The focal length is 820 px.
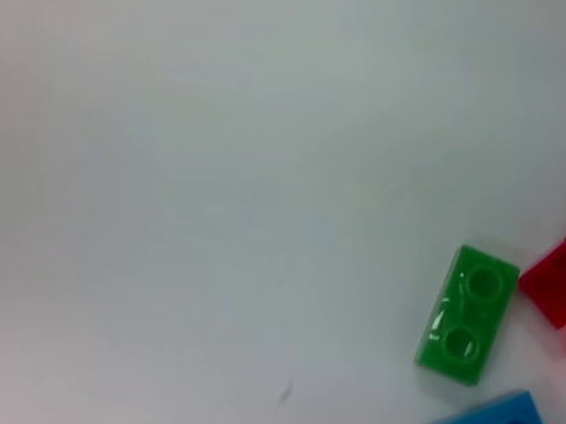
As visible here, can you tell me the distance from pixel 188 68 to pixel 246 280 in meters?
0.059

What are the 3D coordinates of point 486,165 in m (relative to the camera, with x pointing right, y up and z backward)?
(0.054, 0.012, -0.216)

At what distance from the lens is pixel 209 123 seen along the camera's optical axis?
221 millimetres

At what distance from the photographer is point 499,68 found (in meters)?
0.220

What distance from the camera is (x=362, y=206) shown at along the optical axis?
0.215 m

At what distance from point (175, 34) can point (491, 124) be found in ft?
0.291

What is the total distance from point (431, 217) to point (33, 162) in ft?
0.343

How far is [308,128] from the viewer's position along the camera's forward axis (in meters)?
0.220

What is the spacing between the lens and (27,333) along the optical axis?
213 millimetres

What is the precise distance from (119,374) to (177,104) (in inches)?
2.80

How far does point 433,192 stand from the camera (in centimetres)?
21.5

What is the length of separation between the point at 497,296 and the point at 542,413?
1.30 inches

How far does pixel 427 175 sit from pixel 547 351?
5.4 cm

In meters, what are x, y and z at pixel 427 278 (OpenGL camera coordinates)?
(0.037, -0.017, -0.211)

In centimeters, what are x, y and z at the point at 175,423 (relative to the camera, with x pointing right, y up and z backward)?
(-2.6, -5.2, -20.7)

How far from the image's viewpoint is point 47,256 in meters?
0.216

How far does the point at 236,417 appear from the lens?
0.678 ft

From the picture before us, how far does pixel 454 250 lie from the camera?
0.212 metres
